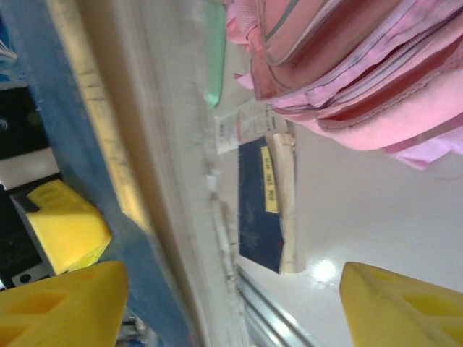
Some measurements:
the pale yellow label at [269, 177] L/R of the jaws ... right
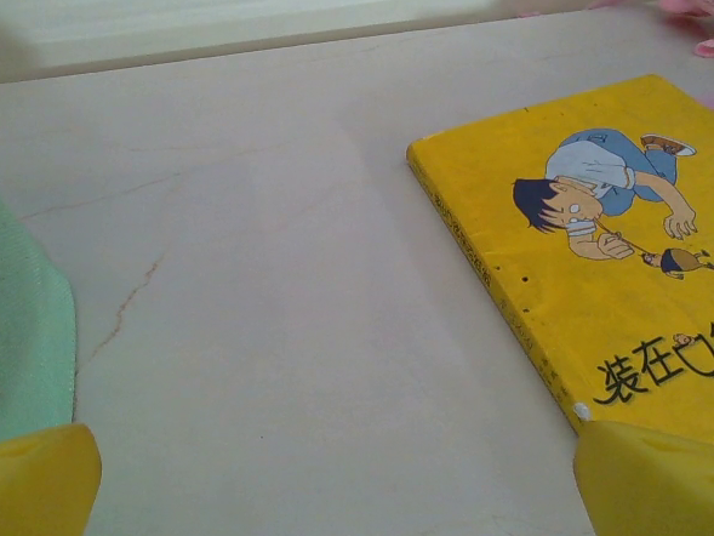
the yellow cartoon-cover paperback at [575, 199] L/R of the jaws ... right
